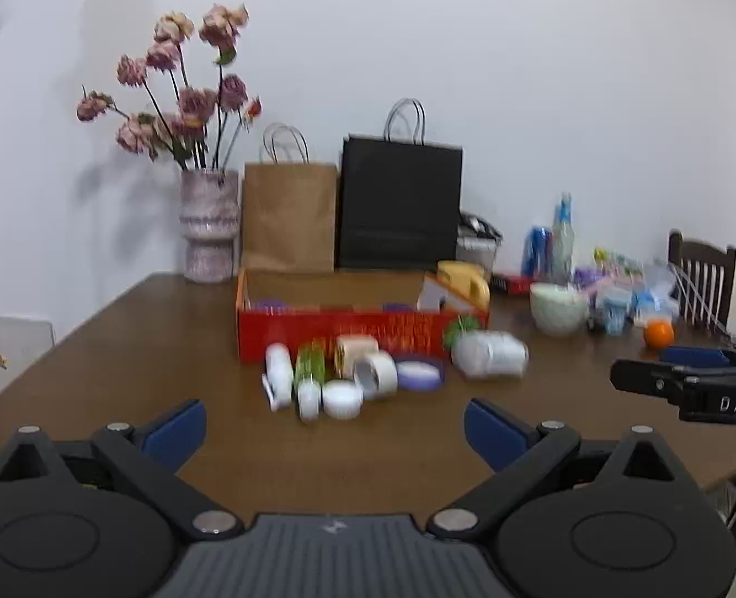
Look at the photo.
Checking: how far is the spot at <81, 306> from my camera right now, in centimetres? approx. 87.9 centimetres
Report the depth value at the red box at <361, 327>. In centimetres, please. approx. 48.7 centimetres
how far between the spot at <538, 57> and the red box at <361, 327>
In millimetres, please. approx. 905 millimetres
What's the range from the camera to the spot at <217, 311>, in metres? approx. 0.647 metres
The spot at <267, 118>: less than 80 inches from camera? yes
